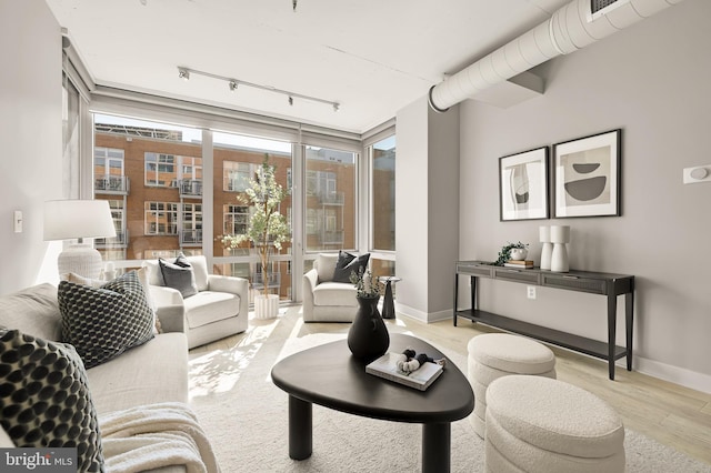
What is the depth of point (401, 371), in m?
1.500
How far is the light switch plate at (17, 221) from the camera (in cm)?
193.5
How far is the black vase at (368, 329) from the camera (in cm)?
171.5
